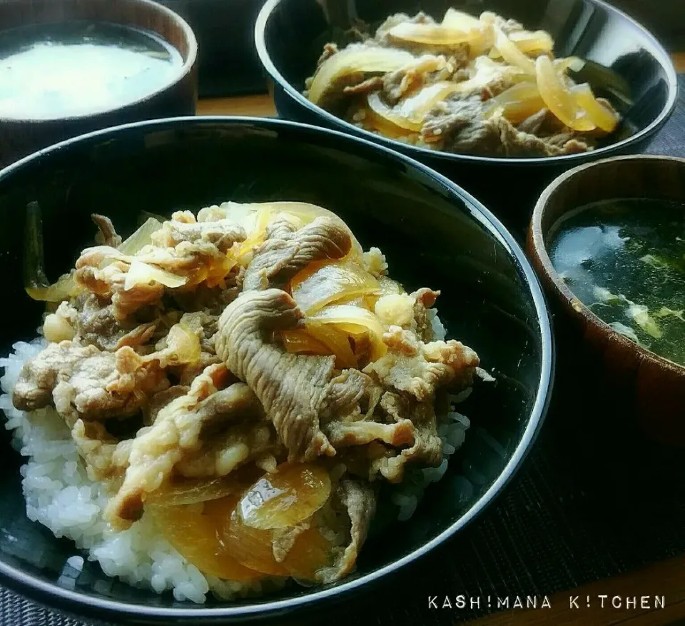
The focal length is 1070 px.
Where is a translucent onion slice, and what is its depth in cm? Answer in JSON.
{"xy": [289, 210], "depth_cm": 37.6}
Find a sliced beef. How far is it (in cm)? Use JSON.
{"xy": [277, 369], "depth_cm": 30.5}
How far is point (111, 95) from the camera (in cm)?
45.3
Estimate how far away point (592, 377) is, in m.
0.339
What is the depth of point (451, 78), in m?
0.471
